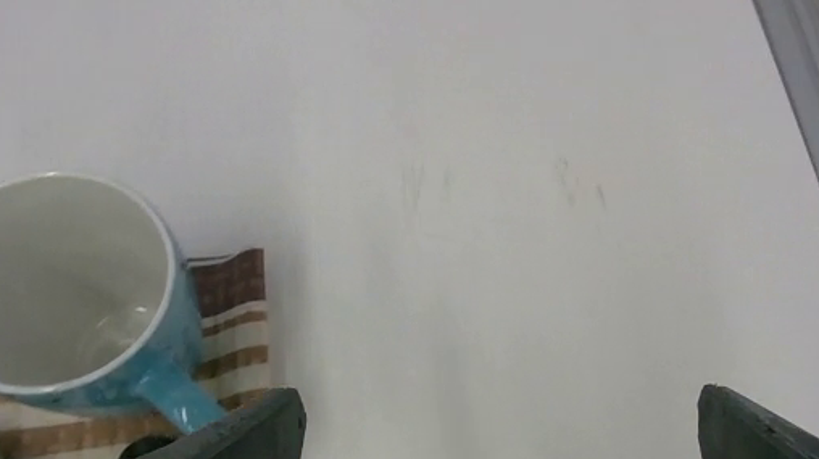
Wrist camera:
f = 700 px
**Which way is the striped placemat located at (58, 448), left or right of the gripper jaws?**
Left.

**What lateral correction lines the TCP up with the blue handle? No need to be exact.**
0.12 m to the left.

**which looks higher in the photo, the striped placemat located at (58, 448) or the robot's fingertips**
The robot's fingertips.

